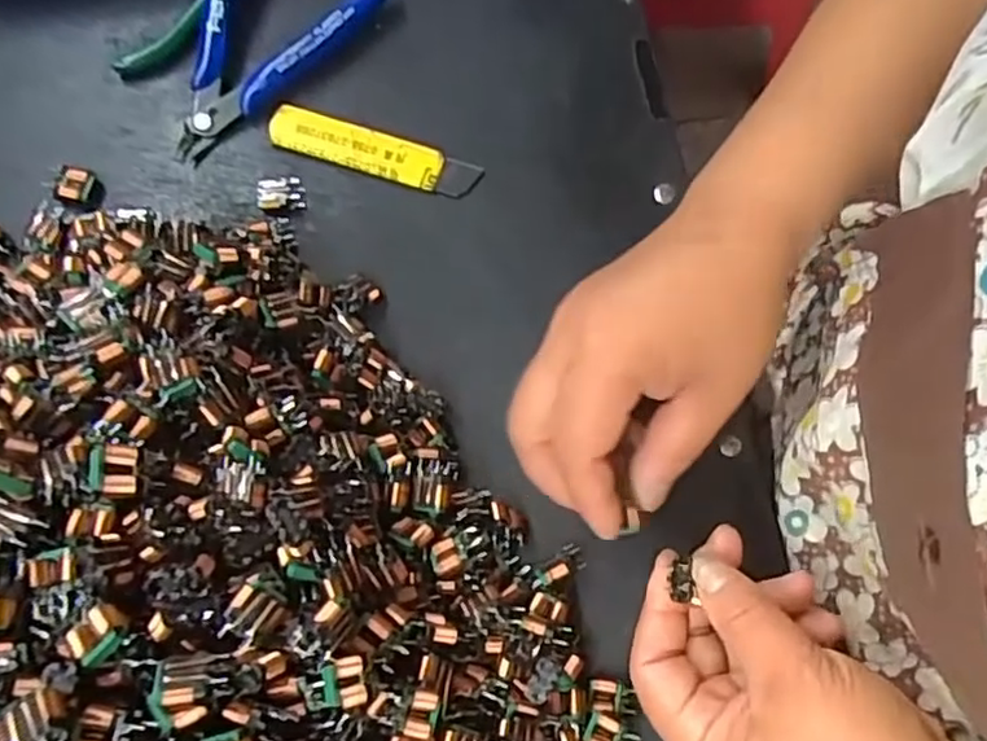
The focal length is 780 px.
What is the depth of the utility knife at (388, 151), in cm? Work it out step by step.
Edges: (268, 122), (476, 184)
True size across the line of sight ≈ 10.0 cm
Apparent size = √((476 − 268)² + (184 − 122)²) = 217 px
Depth = focal length × true size / apparent size = 780 × 10.0 / 217 = 35.9 cm
